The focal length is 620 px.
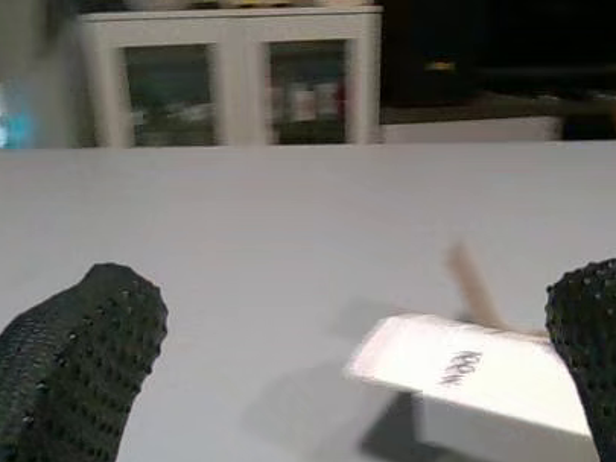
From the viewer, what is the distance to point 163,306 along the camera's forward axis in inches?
4.24

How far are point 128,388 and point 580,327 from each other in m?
0.070

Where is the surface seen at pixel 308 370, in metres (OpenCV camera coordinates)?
(0.000, 0.071, 0.315)

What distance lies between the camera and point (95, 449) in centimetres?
7.6

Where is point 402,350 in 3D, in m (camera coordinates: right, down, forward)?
(0.037, 0.047, 0.245)

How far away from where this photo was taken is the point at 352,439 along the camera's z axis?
266mm

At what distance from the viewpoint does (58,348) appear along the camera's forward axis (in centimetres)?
7.1

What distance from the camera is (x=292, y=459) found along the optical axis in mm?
255

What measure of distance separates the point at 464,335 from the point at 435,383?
3.4cm

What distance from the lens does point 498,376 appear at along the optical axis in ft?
0.734

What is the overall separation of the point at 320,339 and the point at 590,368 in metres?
0.254

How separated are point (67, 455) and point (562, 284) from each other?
8.0 centimetres

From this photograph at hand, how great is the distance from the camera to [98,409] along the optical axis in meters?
0.078

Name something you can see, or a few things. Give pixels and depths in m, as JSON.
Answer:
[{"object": "carton", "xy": [482, 392], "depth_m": 0.217}]

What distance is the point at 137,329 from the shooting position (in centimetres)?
9.3
